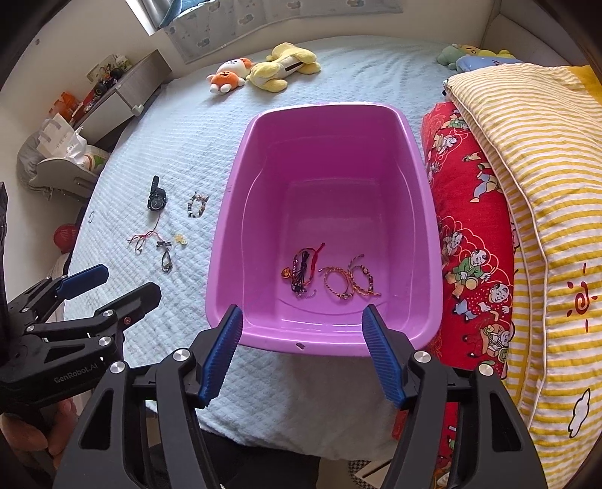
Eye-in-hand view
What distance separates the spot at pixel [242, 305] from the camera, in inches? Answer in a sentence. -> From the lens, the spot at pixel [242, 305] is about 12 in away.
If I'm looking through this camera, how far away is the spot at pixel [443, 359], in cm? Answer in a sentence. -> Seen from the camera, the spot at pixel [443, 359] lies at a depth of 20 cm.
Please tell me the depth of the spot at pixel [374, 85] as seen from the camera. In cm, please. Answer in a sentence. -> The spot at pixel [374, 85] is at a depth of 56 cm.
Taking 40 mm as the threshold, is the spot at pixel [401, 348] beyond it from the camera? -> Yes
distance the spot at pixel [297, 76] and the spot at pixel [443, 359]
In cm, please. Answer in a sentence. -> The distance from the spot at pixel [297, 76] to the spot at pixel [443, 359] is 89 cm.
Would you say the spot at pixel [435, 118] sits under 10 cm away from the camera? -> No
